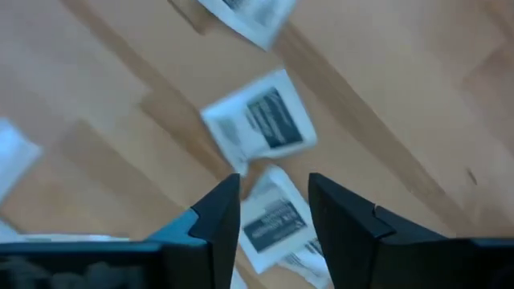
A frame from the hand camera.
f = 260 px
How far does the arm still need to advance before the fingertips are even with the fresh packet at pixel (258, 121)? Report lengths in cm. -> 6
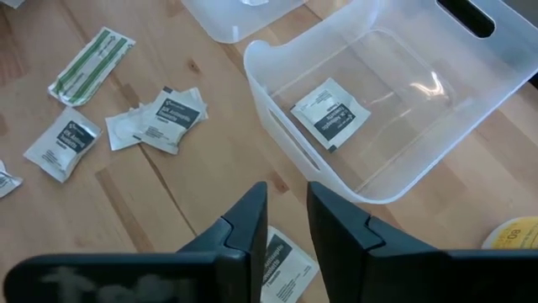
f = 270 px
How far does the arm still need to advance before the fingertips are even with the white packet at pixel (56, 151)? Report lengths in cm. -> 13
